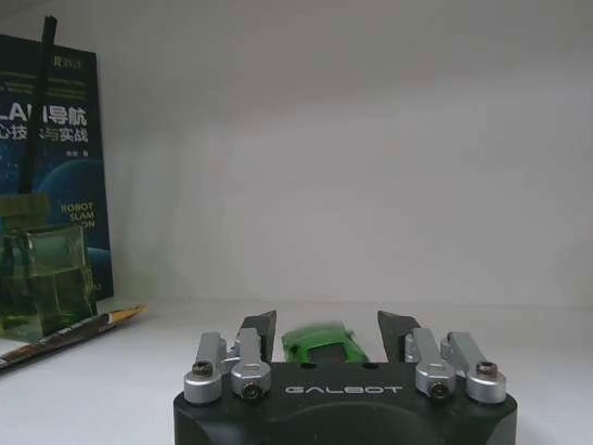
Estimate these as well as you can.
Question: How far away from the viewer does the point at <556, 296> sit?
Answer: I'd estimate 0.285 m.

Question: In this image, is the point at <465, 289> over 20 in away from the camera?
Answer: no

